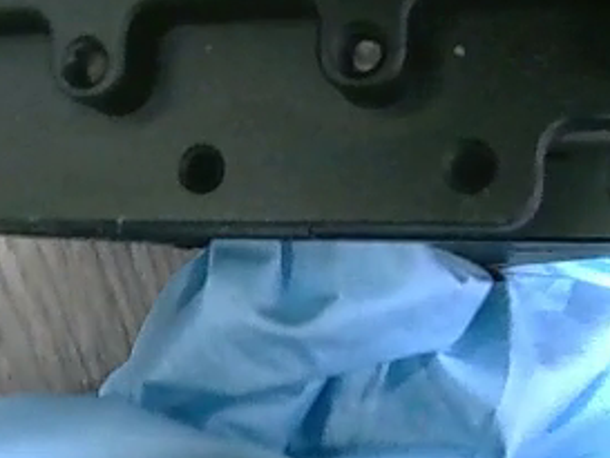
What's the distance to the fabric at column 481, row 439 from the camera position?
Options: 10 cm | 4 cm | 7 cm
10 cm
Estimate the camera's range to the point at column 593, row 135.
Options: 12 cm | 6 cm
6 cm
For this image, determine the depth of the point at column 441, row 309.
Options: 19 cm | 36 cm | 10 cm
10 cm
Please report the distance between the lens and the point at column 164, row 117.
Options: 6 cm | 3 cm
6 cm
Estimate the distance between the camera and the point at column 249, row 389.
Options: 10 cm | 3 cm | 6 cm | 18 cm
10 cm
